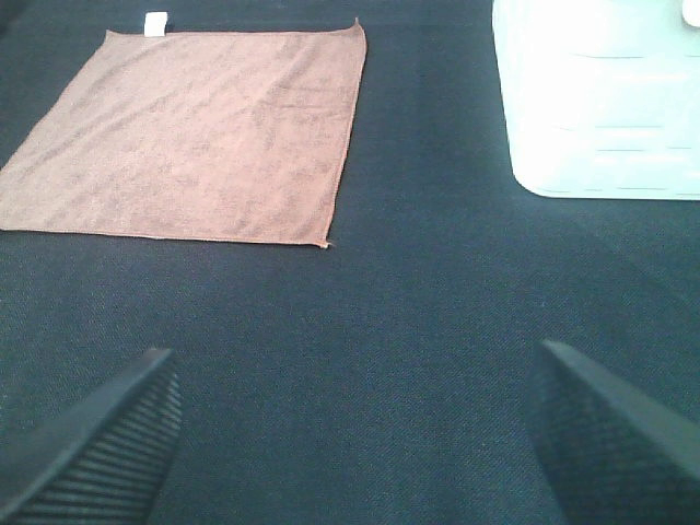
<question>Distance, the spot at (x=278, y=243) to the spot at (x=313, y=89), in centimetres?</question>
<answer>~20.7 centimetres</answer>
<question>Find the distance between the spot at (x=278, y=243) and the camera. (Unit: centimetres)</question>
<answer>~45.1 centimetres</answer>
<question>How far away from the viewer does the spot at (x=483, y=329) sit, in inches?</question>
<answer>~15.4 inches</answer>
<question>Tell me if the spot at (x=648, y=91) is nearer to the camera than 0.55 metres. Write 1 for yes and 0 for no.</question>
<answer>1</answer>
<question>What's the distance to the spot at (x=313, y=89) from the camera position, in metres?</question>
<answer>~0.578 metres</answer>
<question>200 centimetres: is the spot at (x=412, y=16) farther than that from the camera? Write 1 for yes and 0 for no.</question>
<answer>0</answer>
